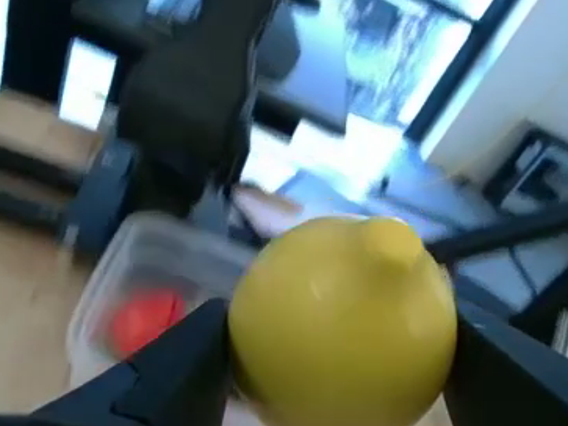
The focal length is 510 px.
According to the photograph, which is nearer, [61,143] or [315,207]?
[61,143]

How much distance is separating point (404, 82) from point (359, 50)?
378mm

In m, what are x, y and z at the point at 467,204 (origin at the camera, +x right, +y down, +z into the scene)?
(1.216, -0.054, 3.351)

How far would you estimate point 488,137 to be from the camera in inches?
134.79

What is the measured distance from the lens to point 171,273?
13.36 inches

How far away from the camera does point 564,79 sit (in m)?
3.166

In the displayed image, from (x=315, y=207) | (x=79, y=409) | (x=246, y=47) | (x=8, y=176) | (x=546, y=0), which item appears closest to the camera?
(x=79, y=409)

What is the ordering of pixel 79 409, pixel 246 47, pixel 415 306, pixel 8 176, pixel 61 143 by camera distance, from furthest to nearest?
1. pixel 61 143
2. pixel 8 176
3. pixel 246 47
4. pixel 415 306
5. pixel 79 409

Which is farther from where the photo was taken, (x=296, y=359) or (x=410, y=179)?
(x=410, y=179)

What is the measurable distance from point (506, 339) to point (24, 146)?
0.436 m

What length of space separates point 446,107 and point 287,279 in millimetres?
3604

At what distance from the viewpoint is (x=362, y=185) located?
9.310 feet

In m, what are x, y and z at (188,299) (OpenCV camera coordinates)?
(-0.066, 0.060, 0.348)

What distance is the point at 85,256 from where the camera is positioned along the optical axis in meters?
0.371

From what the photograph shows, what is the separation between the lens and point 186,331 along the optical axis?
8.7 centimetres

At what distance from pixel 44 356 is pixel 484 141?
3.524 metres

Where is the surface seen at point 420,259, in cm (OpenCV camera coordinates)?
(2.3, 0.8, 8.5)

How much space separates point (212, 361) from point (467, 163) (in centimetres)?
370.0

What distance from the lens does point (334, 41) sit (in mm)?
929

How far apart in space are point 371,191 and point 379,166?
16.11 inches

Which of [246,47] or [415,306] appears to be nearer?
[415,306]

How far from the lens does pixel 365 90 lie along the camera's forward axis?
3473mm

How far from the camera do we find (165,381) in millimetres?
69
